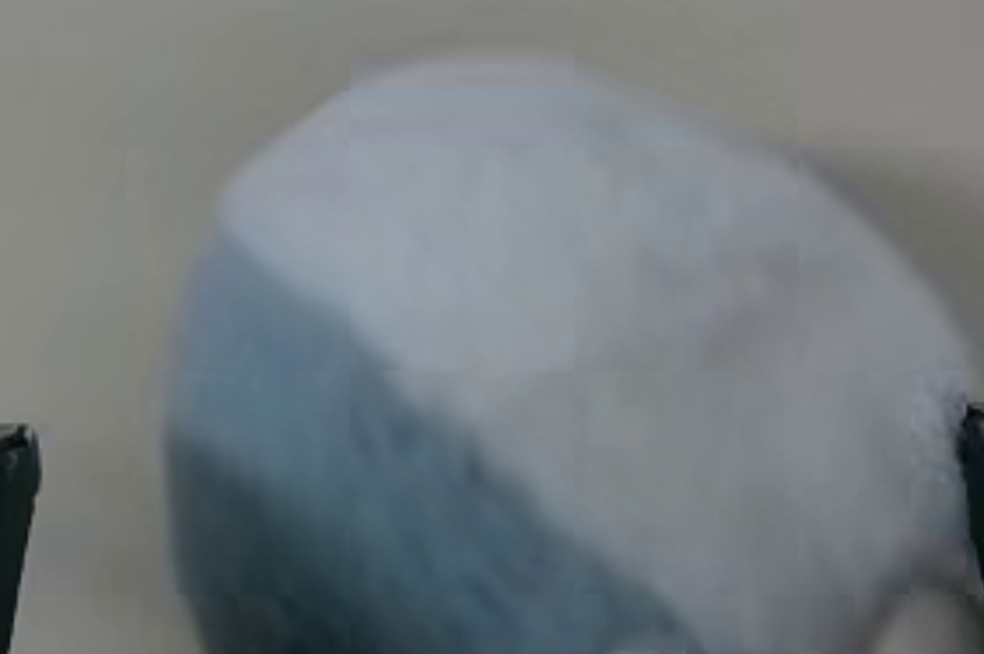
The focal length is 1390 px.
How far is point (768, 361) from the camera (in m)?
0.096
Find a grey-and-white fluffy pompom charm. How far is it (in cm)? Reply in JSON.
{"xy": [583, 526], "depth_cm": 8.8}
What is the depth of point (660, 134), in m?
0.107
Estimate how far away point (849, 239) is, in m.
0.106
